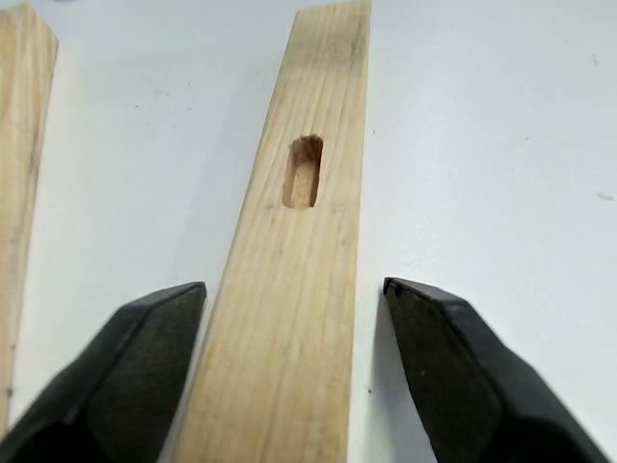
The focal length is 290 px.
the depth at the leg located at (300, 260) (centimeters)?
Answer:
8.4cm.
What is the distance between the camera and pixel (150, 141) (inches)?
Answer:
5.7in.
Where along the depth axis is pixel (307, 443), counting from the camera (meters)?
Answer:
0.063m.
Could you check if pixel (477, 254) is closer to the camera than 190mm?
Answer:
Yes.
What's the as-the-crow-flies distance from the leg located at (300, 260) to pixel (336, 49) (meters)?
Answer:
0.092m.
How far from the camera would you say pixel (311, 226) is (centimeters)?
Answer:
8.8cm.
